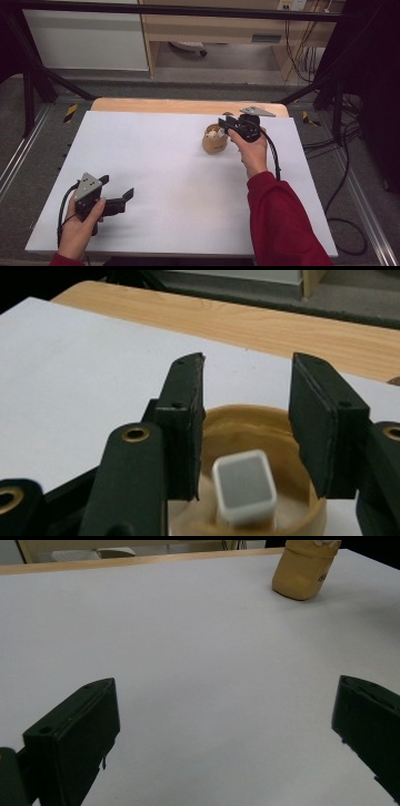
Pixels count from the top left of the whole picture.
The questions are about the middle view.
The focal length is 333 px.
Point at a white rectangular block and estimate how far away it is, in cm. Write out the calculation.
Location: (244, 486)
Opposite edges: (238, 454), (251, 522)
Span in pixels = √((251 - 238)² + (522 - 454)²) = 69 px
Real span ≈ 2.0 cm
Depth = focal length · real span / span in pixels = 333 · 2.0 / 69 = 9.7 cm
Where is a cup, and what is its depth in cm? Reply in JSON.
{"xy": [255, 434], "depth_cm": 17.2}
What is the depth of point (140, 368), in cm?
33.5
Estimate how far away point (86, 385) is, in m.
0.332
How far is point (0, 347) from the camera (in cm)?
42.9
